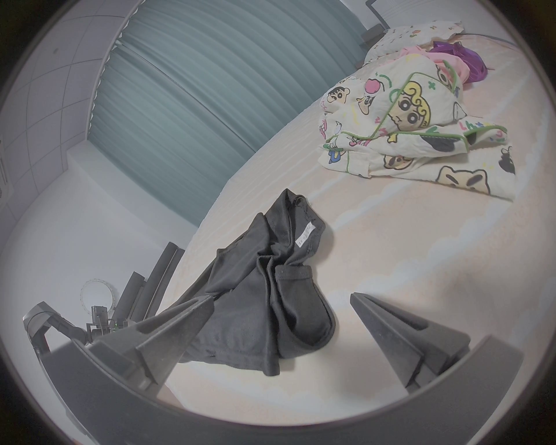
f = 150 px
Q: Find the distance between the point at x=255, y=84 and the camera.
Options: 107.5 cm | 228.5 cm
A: 107.5 cm
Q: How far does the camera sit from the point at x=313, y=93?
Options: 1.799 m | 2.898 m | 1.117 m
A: 1.117 m
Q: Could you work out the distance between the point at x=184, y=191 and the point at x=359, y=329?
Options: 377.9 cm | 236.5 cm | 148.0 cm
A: 236.5 cm
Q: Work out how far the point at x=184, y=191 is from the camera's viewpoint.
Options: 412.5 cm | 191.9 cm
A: 191.9 cm
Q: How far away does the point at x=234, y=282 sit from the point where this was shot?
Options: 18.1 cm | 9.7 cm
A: 18.1 cm
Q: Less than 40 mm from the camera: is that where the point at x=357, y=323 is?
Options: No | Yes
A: No
